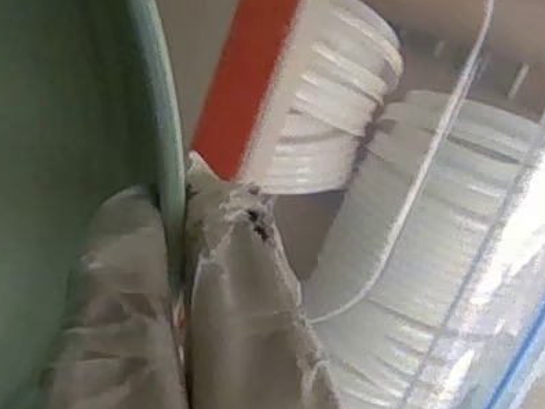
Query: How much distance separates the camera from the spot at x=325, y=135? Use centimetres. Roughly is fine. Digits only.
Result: 37
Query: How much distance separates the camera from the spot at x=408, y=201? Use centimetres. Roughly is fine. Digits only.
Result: 37
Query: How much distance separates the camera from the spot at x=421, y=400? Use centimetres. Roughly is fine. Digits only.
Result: 37
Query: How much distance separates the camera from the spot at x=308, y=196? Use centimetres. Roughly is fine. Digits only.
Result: 38
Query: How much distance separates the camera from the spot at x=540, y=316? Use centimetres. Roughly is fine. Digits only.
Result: 34
